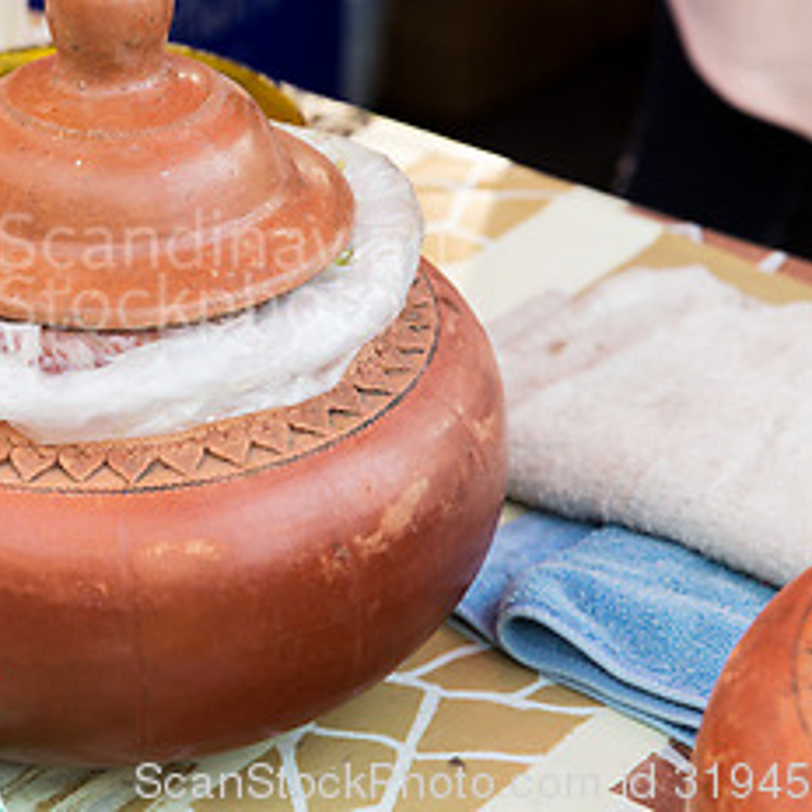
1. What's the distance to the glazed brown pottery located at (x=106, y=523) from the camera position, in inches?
~41.6 in
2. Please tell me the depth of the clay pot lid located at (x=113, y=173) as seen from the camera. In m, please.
~1.089 m
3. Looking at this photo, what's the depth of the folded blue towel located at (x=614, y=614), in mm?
~1192 mm
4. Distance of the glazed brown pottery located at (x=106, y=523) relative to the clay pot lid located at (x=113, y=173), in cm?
~12.7 cm
